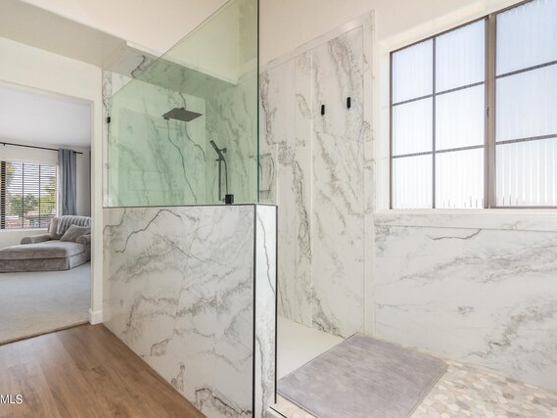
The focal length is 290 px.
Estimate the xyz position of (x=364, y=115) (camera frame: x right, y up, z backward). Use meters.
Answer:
(0.60, 0.66, -2.05)

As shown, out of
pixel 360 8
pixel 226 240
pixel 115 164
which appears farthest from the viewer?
pixel 115 164

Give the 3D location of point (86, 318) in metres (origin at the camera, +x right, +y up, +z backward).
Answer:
(-1.79, -1.02, -2.60)

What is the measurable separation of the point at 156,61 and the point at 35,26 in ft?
3.19

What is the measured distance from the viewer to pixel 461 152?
1853 millimetres

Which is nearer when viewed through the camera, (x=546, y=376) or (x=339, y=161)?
(x=546, y=376)

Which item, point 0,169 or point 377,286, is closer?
point 377,286

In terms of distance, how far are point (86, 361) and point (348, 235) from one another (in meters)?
2.03

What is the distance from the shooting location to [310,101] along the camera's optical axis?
2.38 m

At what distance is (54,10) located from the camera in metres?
1.93

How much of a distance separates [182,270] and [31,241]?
5451 millimetres

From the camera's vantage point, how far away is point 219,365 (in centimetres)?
136

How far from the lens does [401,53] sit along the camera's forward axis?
2.11 m

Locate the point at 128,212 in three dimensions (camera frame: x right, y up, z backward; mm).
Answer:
(-1166, -31, -2177)

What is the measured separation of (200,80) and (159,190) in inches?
29.7

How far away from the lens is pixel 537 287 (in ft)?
4.89

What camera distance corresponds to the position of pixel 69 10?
6.59 feet

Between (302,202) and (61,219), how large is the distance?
5.66 m

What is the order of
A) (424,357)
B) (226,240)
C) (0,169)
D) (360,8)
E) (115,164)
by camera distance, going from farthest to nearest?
(0,169), (115,164), (360,8), (424,357), (226,240)

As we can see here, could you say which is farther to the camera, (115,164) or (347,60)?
(115,164)

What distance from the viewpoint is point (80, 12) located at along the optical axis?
2.06m

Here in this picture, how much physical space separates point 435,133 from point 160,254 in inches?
77.8

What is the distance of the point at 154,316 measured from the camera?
6.02ft
